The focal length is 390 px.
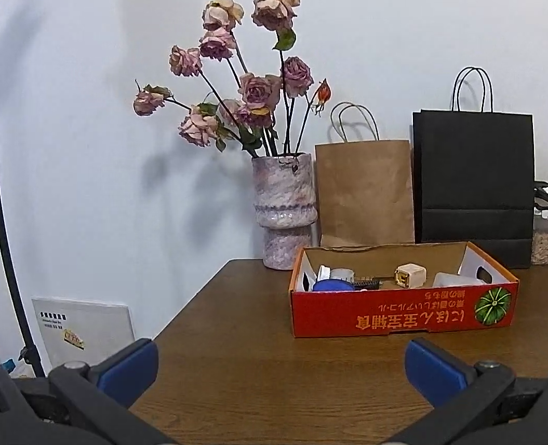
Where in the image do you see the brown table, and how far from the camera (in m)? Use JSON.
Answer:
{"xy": [264, 382], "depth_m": 0.420}

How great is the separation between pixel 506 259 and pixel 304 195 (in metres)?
0.451

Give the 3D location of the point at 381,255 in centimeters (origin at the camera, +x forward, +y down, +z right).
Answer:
(70.5, 6.1, 20.1)

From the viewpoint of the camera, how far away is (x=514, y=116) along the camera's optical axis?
658 mm

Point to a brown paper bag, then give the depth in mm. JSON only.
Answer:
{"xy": [364, 193], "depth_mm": 797}

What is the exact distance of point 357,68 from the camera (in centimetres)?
80.7

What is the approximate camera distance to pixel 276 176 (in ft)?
2.509

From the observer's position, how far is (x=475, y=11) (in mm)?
716

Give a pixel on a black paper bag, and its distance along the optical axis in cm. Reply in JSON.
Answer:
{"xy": [475, 183], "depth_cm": 70.2}

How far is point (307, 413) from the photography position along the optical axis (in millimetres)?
359

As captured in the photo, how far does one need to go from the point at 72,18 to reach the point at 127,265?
29.64 inches

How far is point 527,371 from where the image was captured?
0.366 metres

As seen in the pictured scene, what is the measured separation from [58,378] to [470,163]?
2.555ft

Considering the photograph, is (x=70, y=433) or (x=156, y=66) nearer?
(x=70, y=433)

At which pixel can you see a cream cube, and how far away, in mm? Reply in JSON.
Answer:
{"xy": [410, 274], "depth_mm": 648}

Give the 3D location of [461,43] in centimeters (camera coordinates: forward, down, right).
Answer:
(74.2, -41.4, 42.2)

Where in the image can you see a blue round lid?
(333, 285)

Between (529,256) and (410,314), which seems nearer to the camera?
(410,314)

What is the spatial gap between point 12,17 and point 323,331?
1.344 m

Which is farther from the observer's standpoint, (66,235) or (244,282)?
(66,235)

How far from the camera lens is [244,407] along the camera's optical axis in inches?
14.79

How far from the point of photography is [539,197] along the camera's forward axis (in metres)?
0.686

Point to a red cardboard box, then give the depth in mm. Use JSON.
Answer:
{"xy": [404, 315], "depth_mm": 490}
